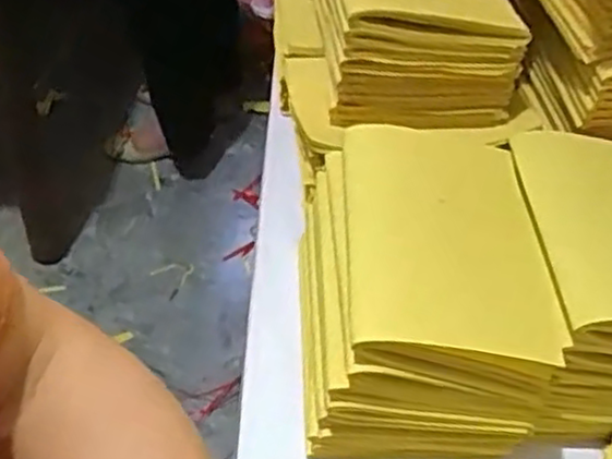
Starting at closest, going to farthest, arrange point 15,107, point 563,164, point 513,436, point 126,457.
1. point 126,457
2. point 513,436
3. point 563,164
4. point 15,107

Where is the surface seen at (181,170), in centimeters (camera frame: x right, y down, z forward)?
(-29.9, -14.2, 187.5)

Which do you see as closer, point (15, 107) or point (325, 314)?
point (325, 314)

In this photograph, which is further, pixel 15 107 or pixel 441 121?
pixel 15 107

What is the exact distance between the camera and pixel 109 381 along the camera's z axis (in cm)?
31.5

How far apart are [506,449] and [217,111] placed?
1.513 m

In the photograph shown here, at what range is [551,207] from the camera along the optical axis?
509mm

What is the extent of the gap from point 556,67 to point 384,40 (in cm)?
12.8

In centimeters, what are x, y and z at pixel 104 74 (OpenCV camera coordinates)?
(-49.0, -37.6, 189.3)

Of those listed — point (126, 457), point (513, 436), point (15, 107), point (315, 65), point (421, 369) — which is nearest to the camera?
point (126, 457)

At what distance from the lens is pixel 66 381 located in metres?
0.308

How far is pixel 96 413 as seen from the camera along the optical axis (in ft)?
0.992

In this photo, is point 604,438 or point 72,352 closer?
point 72,352

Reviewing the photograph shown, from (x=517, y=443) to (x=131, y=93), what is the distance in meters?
1.613

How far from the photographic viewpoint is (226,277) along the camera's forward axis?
1.656 m

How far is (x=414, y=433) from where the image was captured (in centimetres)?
42.9

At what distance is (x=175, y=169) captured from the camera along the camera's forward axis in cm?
188.0

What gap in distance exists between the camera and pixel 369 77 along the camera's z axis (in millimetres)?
497

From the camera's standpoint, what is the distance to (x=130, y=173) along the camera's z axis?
190.9 centimetres

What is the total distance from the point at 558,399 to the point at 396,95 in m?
0.213

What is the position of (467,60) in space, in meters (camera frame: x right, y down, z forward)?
(0.103, -0.108, 0.496)

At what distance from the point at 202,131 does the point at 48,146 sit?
386 millimetres

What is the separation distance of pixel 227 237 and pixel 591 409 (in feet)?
4.835
